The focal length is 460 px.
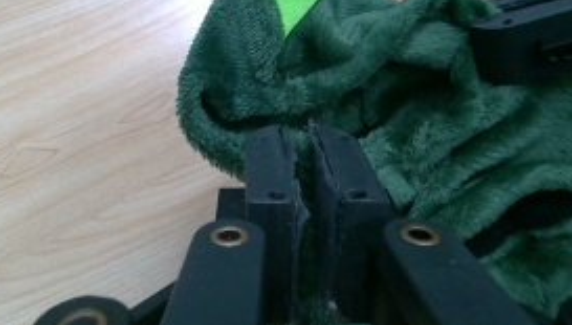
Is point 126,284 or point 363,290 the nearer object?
point 363,290

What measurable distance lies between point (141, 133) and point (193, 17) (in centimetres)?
10.7

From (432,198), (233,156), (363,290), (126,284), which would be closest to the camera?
(363,290)

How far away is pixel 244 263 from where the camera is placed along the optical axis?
0.06 m

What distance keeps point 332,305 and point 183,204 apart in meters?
0.16

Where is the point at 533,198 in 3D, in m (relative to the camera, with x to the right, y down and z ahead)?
(0.076, 0.011, 0.148)

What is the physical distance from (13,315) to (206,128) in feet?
0.47

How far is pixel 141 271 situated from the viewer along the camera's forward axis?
0.21 metres

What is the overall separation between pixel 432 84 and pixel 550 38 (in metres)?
0.04

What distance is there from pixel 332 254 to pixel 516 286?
10.8 cm

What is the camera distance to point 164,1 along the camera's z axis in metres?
0.32

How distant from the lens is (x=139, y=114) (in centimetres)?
26.3

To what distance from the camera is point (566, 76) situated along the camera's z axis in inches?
5.86

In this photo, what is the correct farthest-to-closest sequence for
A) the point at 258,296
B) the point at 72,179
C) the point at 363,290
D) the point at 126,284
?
the point at 72,179
the point at 126,284
the point at 363,290
the point at 258,296

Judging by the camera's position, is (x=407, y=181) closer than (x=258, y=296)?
No

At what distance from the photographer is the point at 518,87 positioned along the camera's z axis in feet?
0.48

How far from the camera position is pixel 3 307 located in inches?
7.64

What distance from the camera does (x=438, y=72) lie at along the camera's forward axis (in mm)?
154

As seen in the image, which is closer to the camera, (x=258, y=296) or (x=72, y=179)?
(x=258, y=296)

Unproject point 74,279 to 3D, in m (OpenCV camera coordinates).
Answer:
(-0.098, 0.055, 0.206)

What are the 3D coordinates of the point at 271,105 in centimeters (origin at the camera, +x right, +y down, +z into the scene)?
(-0.4, -1.6, 12.7)

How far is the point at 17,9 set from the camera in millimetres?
296

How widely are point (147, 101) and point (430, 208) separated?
186 mm
